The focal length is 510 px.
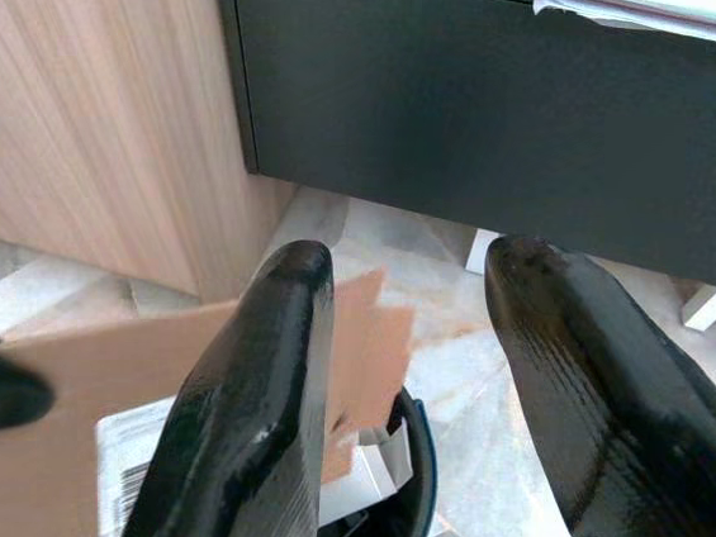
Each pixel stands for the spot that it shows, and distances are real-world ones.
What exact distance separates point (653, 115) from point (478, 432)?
1.612ft

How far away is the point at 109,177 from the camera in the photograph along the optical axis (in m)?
0.636

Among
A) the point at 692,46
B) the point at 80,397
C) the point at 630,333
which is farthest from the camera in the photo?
the point at 692,46

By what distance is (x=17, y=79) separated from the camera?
0.551 meters

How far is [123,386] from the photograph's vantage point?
20.9 cm

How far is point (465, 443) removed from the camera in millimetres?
758

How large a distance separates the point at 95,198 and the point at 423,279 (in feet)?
1.789

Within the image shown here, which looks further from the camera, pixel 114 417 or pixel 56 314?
pixel 56 314

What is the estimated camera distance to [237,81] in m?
0.627

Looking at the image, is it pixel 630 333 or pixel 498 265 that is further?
pixel 498 265

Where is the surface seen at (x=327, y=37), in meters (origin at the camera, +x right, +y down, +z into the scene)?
(-0.034, -0.259, 0.564)

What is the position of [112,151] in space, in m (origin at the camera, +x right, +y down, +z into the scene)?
(-0.288, -0.138, 0.595)

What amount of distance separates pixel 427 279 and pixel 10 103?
0.667 metres

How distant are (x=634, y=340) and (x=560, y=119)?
550mm

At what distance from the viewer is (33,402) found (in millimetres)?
184

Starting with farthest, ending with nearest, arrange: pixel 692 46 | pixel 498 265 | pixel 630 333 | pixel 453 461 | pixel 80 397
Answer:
pixel 453 461
pixel 692 46
pixel 80 397
pixel 498 265
pixel 630 333

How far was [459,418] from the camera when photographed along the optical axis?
0.782 metres

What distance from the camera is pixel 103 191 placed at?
671 mm

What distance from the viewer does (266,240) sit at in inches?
35.10

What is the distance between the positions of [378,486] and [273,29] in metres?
0.500

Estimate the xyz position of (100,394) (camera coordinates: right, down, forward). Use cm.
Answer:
(-10.2, 5.0, 20.4)

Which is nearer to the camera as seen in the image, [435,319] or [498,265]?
[498,265]

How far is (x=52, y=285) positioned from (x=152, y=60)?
22.43 inches
